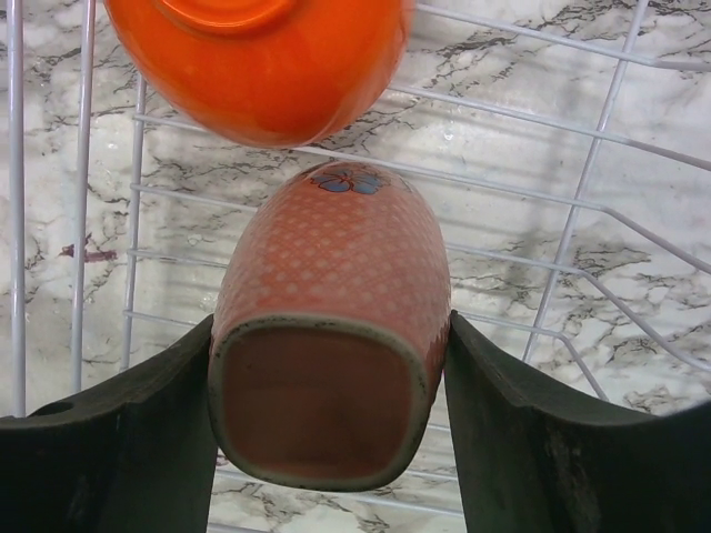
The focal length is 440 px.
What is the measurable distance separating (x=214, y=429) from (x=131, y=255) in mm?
121

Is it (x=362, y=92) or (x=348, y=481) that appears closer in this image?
(x=348, y=481)

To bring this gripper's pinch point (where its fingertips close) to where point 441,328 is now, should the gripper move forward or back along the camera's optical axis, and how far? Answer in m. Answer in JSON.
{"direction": "back", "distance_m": 0.030}

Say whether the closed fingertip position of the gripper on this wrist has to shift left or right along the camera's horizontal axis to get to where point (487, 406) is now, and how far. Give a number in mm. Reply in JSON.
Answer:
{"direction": "right", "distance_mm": 33}

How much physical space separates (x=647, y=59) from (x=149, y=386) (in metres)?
0.238

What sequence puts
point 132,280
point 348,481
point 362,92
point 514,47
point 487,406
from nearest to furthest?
point 487,406 < point 348,481 < point 362,92 < point 514,47 < point 132,280

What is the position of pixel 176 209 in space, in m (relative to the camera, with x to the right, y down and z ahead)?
(-0.090, -0.029, 0.214)

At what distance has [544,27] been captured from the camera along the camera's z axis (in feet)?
0.636

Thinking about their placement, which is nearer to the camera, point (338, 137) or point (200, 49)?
point (200, 49)

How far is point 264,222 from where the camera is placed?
124 mm

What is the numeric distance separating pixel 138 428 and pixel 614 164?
0.225m

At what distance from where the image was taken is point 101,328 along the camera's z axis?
23.0 centimetres

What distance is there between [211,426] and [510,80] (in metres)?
0.189

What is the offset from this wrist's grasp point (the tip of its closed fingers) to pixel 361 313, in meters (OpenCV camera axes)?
(0.007, -0.010, -0.052)

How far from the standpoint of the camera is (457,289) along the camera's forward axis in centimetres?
22.5

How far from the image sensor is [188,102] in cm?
14.7

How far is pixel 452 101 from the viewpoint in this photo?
0.187m

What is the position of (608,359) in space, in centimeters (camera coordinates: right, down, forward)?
(13.7, 4.9, 23.7)

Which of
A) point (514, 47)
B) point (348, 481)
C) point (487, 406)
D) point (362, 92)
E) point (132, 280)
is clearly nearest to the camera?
point (487, 406)

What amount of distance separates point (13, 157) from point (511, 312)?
258 millimetres

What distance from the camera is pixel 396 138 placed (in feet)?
0.675

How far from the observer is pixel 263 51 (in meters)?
0.126

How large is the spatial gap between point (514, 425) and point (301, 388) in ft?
0.161

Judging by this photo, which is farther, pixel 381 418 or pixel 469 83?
pixel 469 83

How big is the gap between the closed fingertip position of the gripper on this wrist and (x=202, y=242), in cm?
10.5

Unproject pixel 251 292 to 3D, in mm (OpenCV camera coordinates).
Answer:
(-25, 6, 102)

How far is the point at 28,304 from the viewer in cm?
22.6
